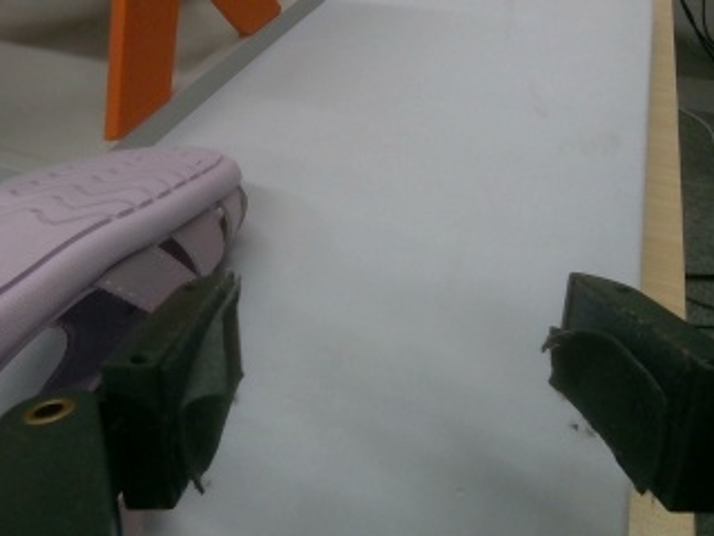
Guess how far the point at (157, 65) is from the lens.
216 millimetres

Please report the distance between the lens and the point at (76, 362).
142 millimetres

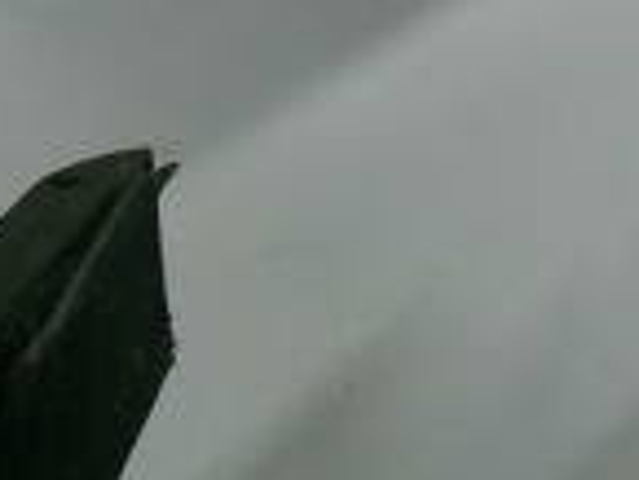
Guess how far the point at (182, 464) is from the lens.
128 millimetres

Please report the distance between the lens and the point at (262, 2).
170 millimetres

